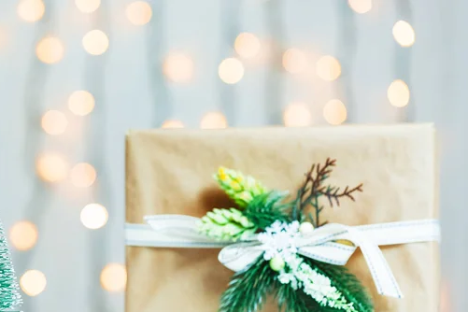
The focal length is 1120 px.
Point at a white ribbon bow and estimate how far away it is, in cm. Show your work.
Position in the image: (303, 243)
Endpoints: (126, 234), (437, 240)
Apparent size = √((437 − 126)² + (240 − 234)²) = 311 px
True size ≈ 21.8 cm
Depth = focal length × true size / apparent size = 1120 × 21.8 / 311 = 78.5 cm
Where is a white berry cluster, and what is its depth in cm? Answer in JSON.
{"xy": [297, 265], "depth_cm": 77.5}
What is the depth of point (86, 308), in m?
1.015
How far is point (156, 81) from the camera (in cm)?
102.7
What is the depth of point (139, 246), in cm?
81.4
